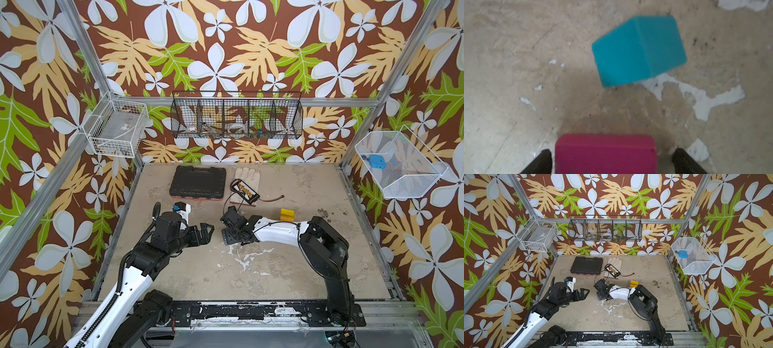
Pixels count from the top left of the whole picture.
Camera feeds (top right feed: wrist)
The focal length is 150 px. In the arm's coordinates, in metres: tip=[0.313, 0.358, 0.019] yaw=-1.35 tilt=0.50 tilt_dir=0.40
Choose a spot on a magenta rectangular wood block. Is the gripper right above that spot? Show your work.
Magenta rectangular wood block: pixel (606, 165)
Spot straight below the gripper: (610, 158)
Gap right in the picture ≈ -0.002 m
Gap up in the picture ≈ -0.001 m
Picture right, in the arm's axes = (cos(yaw), sin(yaw)) = (cos(-1.35), sin(-1.35)) = (0.219, -0.976)
Picture up, in the arm's axes = (-sin(yaw), cos(yaw)) = (0.976, 0.219)
Move = gap right × picture right + gap up × picture up = -0.002 × (0.219, -0.976) + (-0.001) × (0.976, 0.219) = (-0.001, 0.002) m
Goal = tip + move = (0.313, 0.358) + (-0.001, 0.002) = (0.312, 0.360) m
Distance to move = √((-0.001)² + 0.002²) = 0.002 m
Lined up (within 0.02 m)? 0.002 < 0.02, so yes
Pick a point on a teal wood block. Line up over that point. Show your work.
Teal wood block: pixel (639, 49)
Spot straight below the gripper: (610, 158)
Gap right in the picture ≈ 0.016 m
Gap up in the picture ≈ 0.060 m
Picture right, in the arm's axes = (cos(yaw), sin(yaw)) = (cos(-1.35), sin(-1.35)) = (0.219, -0.976)
Picture up, in the arm's axes = (-sin(yaw), cos(yaw)) = (0.976, 0.219)
Move = gap right × picture right + gap up × picture up = 0.016 × (0.219, -0.976) + 0.060 × (0.976, 0.219) = (0.062, -0.002) m
Goal = tip + move = (0.313, 0.358) + (0.062, -0.002) = (0.375, 0.356) m
Distance to move = √(0.062² + (-0.002)²) = 0.062 m
Lined up before the move (within 0.02 m)? 0.062 ≥ 0.02, so no
